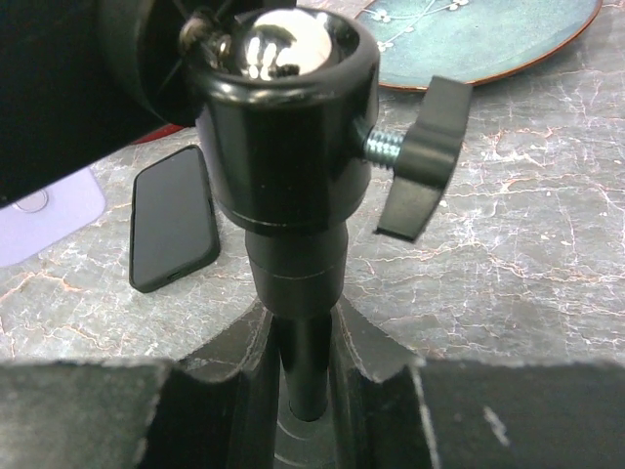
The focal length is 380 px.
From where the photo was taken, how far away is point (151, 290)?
289mm

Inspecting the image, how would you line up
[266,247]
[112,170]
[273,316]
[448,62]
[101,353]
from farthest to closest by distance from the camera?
[112,170], [448,62], [101,353], [273,316], [266,247]

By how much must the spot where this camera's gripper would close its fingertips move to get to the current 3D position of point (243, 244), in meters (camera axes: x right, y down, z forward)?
(-0.049, -0.014, 0.141)

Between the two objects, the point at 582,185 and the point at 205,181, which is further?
the point at 205,181

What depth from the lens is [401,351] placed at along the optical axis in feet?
0.270

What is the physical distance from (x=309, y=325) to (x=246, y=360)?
0.033 meters

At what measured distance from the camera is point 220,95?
0.178 feet

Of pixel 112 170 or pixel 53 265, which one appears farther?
pixel 112 170

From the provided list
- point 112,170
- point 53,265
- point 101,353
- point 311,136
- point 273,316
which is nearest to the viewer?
point 311,136

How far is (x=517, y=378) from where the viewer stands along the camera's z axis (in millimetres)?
33

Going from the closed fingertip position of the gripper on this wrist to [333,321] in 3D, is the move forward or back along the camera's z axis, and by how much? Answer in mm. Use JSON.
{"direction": "back", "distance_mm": 45}

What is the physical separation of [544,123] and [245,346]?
0.274m

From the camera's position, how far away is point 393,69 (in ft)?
1.129

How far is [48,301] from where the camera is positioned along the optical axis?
0.325 metres

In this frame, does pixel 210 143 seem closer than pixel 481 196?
Yes

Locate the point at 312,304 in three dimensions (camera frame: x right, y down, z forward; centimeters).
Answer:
(0.1, 1.8, 9.8)

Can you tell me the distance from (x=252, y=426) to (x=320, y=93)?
4.9cm

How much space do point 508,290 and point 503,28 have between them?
0.252 meters

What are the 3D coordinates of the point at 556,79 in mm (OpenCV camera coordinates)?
(186, -118, 286)

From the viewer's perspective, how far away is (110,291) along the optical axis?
307mm

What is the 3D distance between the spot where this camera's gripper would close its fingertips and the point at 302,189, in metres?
0.090

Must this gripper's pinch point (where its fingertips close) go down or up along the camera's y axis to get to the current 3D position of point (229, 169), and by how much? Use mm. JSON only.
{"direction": "up", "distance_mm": 32}

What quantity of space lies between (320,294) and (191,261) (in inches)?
8.20

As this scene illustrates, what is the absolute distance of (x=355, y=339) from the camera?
88 millimetres

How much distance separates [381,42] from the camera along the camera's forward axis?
1.232ft

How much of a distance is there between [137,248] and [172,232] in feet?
0.109

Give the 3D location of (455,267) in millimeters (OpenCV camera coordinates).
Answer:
(85, 19, 224)
